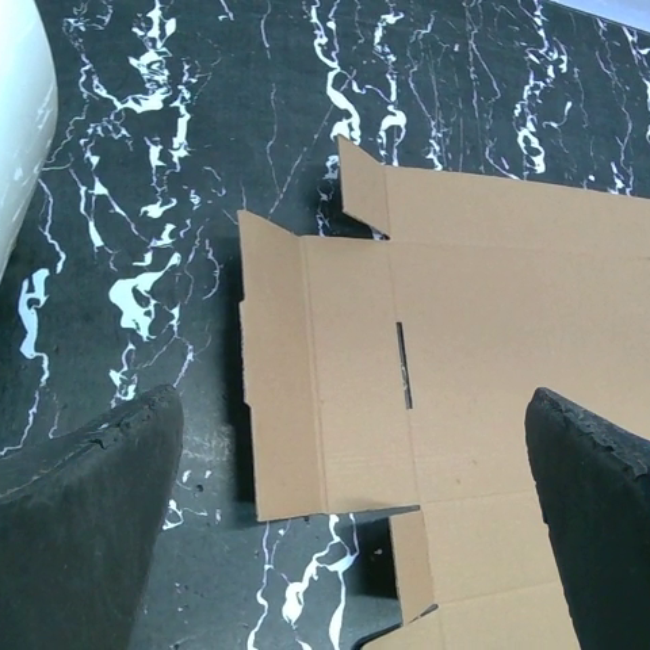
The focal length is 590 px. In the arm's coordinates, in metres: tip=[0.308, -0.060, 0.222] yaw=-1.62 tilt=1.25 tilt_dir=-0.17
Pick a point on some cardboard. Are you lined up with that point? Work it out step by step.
Cardboard: at (530, 287)
Spot straight below the gripper: (223, 480)
Gap right in the image ≈ 0.218 m
Gap up in the image ≈ 0.152 m
Image right, in the arm's axes = (cos(yaw), sin(yaw)) = (cos(-1.62), sin(-1.62)) = (-0.049, -0.999)
Image up, in the arm's axes = (-sin(yaw), cos(yaw)) = (0.999, -0.049)
Move = gap right × image right + gap up × image up = 0.218 × (-0.049, -0.999) + 0.152 × (0.999, -0.049) = (0.141, -0.225) m
New position = tip + move = (0.308, -0.060) + (0.141, -0.225) = (0.449, -0.285) m
Distance to move = √(0.141² + (-0.225)²) = 0.266 m
Lined up (within 0.02 m)? 0.266 ≥ 0.02, so no
